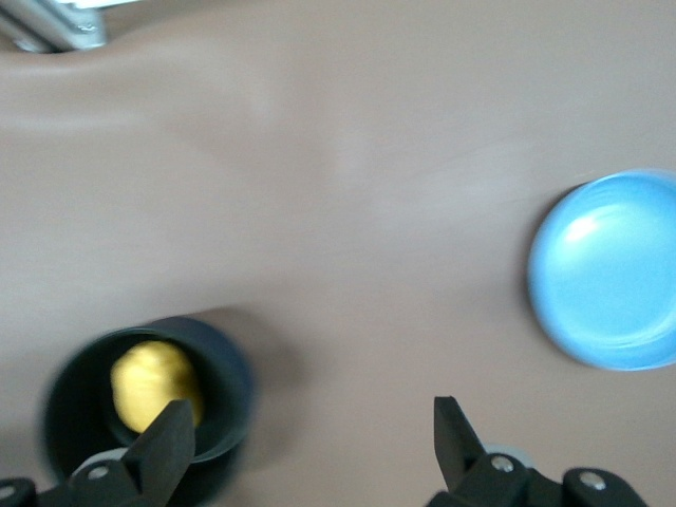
Input: How much more forward travel do the fingers need to be level with the blue plate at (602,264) in cm?
Output: 26.2 centimetres
Input: sideways + vertical offset from gripper axis to the blue plate
[cm]
Output: right: 28.8 centimetres, up: 1.9 centimetres
